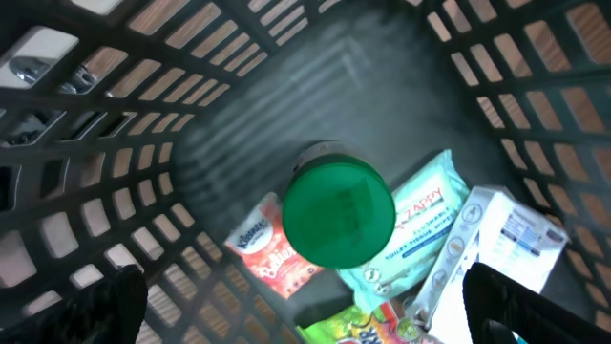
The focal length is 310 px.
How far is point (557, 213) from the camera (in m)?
0.218
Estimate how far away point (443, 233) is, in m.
0.237
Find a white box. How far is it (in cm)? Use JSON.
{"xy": [519, 239], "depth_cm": 22.5}
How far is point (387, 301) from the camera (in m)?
0.249
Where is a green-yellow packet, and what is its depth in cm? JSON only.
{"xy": [368, 328], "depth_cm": 25.7}
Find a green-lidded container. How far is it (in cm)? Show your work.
Position in the image: (340, 215)
Endpoints: (300, 253), (370, 165)
Size in the image = sqrt((370 - 300)**2 + (253 - 165)**2) = 112 px
Actual size ~ 6.4 cm
Depth = focal length * actual size / size in the image = 310 * 6.4 / 112 = 17.7 cm
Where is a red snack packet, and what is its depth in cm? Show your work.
Position in the image: (263, 252)
Endpoints: (249, 217), (306, 282)
Size in the image = sqrt((306 - 249)**2 + (282 - 217)**2) = 86 px
Actual size ~ 7.2 cm
Depth = focal length * actual size / size in the image = 310 * 7.2 / 86 = 26.0 cm
